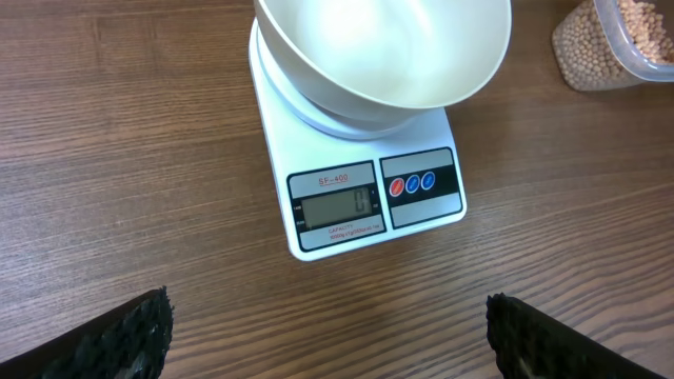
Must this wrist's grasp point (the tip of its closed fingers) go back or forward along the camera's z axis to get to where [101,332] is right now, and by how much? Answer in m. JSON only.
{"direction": "back", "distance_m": 0.026}

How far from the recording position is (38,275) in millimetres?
202

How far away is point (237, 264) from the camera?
0.777 feet

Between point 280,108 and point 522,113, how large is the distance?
0.822 ft

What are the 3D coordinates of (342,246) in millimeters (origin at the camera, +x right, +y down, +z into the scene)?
(3, 41, 246)

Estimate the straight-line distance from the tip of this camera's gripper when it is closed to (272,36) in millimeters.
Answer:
142

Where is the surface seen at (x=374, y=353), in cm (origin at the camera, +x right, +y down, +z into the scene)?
(2.7, 12.1, 25.3)

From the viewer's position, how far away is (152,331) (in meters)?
0.086

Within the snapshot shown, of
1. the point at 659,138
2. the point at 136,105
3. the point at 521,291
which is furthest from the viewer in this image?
the point at 659,138

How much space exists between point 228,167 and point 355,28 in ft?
0.461

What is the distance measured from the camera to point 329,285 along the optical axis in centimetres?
25.3

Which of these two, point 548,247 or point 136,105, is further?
point 548,247

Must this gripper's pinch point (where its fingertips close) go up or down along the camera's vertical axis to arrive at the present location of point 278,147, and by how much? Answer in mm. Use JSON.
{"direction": "up", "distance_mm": 63}

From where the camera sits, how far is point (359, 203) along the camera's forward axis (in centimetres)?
25.3

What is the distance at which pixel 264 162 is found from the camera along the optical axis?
0.256 m

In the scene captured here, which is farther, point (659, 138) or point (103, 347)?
point (659, 138)

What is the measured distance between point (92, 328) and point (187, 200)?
176mm

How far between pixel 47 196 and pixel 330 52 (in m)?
0.208

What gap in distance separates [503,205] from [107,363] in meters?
0.318

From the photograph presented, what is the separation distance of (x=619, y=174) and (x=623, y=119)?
0.232 ft

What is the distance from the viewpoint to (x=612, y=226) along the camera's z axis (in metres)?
0.352

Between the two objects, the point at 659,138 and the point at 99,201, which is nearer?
the point at 99,201

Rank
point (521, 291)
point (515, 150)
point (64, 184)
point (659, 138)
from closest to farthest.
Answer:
point (64, 184) → point (521, 291) → point (515, 150) → point (659, 138)

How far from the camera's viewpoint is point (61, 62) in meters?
0.228

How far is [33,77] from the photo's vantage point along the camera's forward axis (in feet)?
0.727

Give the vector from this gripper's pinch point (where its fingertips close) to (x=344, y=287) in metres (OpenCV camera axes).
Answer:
(0.006, 0.039, 0.161)

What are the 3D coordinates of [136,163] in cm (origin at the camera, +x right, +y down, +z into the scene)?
(-13.6, -1.8, 23.0)
